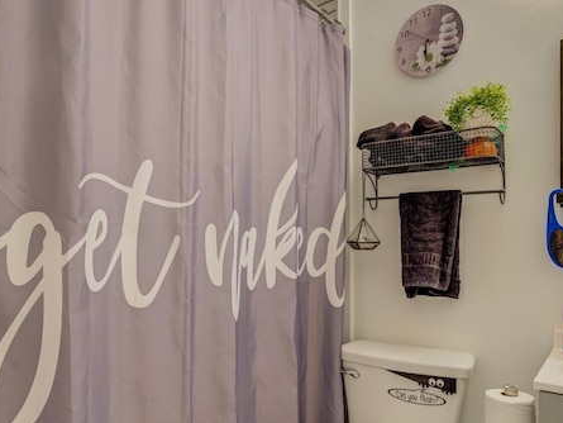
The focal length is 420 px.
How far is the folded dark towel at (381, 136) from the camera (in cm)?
167.1
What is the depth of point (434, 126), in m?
1.586
